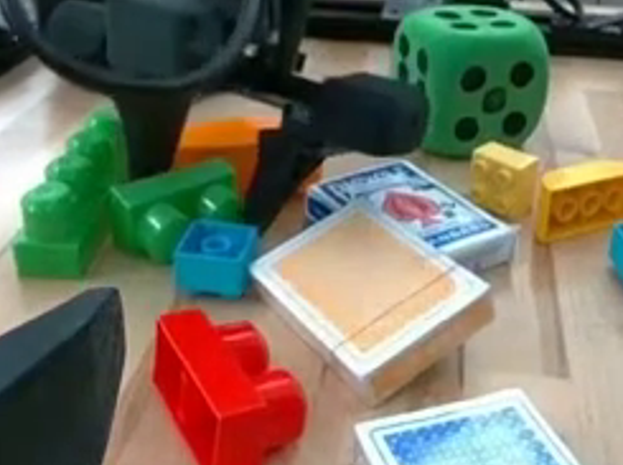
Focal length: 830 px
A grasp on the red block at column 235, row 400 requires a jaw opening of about forty millimetres.
